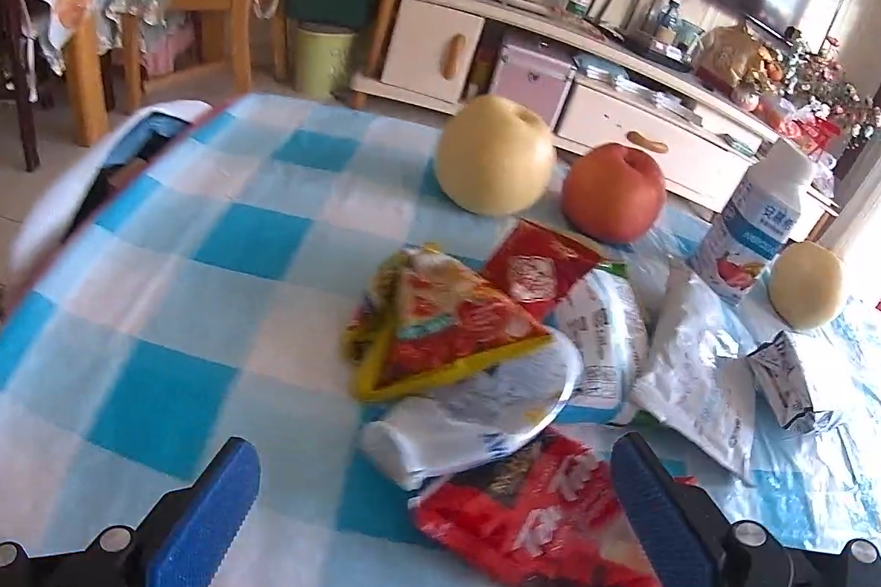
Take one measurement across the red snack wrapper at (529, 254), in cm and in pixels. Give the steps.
Real span ≈ 4.1 cm
Edges: (507, 236), (571, 288)
Span in pixels = √((571 - 507)² + (288 - 236)²) = 82 px
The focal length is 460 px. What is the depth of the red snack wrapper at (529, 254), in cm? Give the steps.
Distance = focal length × real span / span in pixels = 460 × 4.1 / 82 = 23.0 cm
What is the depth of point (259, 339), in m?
0.201
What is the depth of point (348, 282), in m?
0.239
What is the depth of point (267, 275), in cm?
22.9
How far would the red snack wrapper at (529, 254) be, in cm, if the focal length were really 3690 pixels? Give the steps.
Distance = focal length × real span / span in pixels = 3690 × 4.1 / 82 = 184.5 cm
